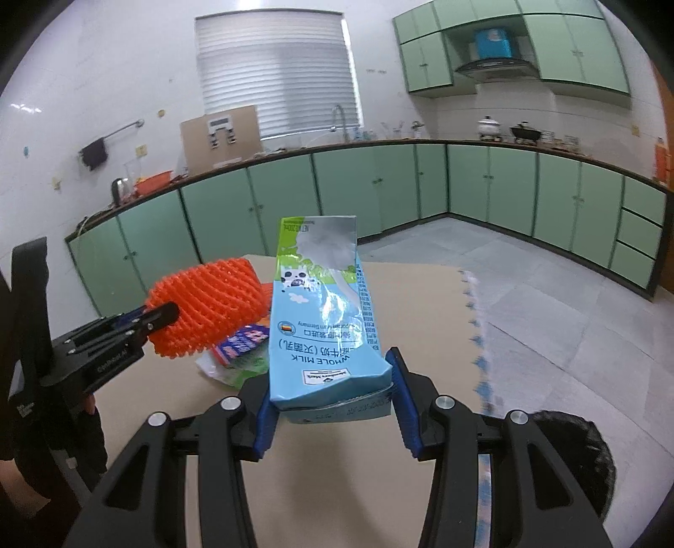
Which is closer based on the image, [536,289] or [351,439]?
[351,439]

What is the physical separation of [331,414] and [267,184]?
1.645 m

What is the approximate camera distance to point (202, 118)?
50.79 inches

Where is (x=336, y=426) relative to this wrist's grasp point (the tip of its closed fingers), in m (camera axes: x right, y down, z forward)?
(-0.002, 0.098, 0.095)

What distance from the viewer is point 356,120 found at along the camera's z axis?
211.3 centimetres

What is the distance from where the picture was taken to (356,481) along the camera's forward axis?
171 mm

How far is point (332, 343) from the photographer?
4.21 inches

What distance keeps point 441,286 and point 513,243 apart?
182.5cm

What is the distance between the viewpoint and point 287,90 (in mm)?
1725

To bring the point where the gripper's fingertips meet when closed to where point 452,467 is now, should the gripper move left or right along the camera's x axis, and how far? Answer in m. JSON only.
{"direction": "right", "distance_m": 0.027}

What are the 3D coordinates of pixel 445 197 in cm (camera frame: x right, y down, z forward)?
(106.0, -88.9, 229.2)

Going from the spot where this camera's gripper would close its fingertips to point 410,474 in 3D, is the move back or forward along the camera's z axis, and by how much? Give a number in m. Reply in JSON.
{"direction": "forward", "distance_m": 0.039}

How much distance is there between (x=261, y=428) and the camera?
0.228 ft

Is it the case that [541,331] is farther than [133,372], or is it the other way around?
[541,331]

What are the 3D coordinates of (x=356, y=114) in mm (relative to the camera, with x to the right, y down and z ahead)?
(182, -1670, 2090)

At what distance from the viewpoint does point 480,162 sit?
5.936 ft

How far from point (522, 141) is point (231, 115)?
2331 millimetres

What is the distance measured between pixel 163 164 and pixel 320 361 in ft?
7.103

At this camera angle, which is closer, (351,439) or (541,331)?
(351,439)

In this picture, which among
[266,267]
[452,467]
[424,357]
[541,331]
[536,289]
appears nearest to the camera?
[452,467]

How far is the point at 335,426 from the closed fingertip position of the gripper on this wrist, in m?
0.136

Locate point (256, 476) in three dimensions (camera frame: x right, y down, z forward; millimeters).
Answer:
(-74, 172, 180)

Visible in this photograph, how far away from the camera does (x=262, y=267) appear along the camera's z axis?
0.599 meters

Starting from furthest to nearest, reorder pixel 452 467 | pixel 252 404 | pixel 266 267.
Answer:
pixel 266 267, pixel 252 404, pixel 452 467

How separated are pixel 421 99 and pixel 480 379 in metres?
3.191

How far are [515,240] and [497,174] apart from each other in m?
0.571

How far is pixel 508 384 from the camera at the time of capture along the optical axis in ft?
2.384
